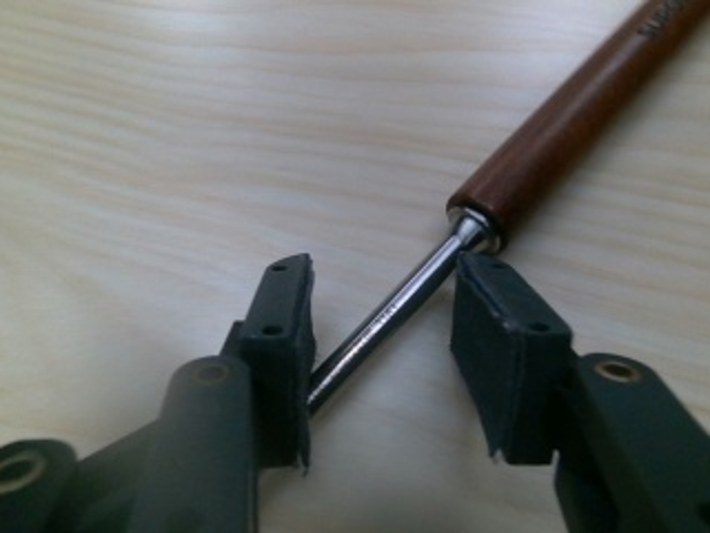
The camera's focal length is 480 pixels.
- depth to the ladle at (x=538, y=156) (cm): 10.3
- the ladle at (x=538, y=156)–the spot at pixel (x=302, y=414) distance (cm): 7.2
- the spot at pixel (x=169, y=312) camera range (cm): 11.7
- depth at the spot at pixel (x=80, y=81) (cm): 14.8
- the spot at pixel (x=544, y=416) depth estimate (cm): 7.2
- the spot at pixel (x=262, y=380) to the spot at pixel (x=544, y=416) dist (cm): 4.2
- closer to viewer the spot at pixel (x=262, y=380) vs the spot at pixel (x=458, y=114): spot at pixel (x=262, y=380)
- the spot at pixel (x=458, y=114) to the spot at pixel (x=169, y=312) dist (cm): 9.5
